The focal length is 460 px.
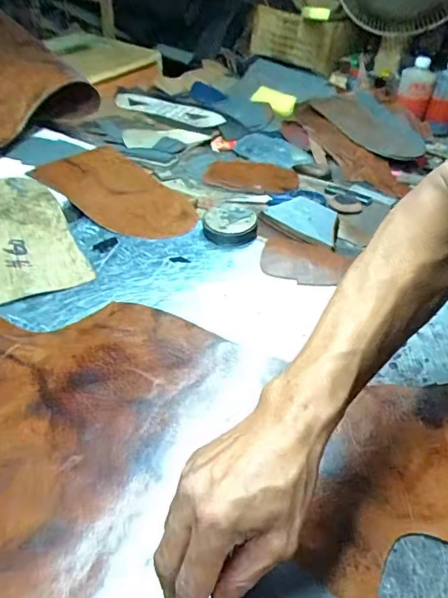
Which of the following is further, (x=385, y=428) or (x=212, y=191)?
(x=212, y=191)

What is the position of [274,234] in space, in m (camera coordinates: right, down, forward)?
(0.073, -0.094, 0.673)

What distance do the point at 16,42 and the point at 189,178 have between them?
409mm

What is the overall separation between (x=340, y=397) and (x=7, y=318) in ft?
1.26

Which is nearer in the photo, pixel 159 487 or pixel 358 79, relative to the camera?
pixel 159 487

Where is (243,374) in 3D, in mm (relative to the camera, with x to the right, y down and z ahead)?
(19, 76, 467)

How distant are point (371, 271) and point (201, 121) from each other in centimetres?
77.4

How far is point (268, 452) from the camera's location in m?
0.28

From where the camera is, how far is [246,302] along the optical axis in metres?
0.56

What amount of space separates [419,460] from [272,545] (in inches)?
7.12

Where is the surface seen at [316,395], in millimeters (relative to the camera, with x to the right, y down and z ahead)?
(60, 63, 299)

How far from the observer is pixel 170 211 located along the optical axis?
0.70 meters

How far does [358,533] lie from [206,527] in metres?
0.15

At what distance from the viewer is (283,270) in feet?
1.96

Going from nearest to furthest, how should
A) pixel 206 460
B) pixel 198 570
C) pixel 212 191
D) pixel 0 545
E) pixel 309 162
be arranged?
pixel 198 570, pixel 206 460, pixel 0 545, pixel 212 191, pixel 309 162

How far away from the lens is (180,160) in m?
0.89

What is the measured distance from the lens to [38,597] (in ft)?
1.02

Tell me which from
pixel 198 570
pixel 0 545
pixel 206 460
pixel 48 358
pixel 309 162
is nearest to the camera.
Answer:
pixel 198 570

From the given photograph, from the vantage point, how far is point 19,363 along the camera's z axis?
0.47 meters

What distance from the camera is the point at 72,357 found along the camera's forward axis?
0.47 meters

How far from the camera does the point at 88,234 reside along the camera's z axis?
2.145ft

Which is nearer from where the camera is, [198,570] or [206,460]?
[198,570]

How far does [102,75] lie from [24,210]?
1.769 feet
